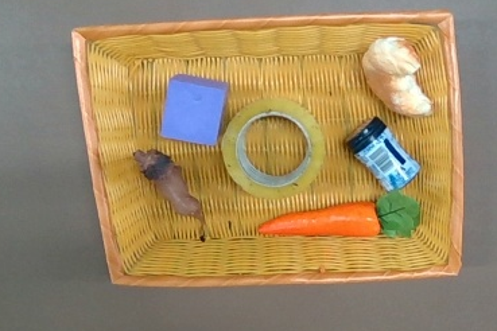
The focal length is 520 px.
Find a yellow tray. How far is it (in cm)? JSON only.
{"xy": [302, 61], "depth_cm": 59.0}
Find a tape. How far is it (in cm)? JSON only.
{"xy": [266, 186], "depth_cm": 59.1}
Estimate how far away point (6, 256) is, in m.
0.647
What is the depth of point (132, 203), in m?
0.597
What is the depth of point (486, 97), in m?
0.599
